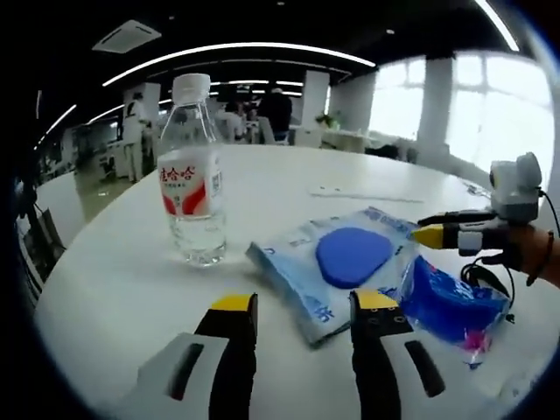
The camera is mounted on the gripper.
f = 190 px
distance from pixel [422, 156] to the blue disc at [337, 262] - 1390 mm
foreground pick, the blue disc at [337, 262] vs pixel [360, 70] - the blue disc at [337, 262]
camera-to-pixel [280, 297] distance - 151 mm
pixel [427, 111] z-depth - 2113 mm
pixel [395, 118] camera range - 2962 mm
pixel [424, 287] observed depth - 132 mm
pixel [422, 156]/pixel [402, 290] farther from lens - pixel [422, 156]
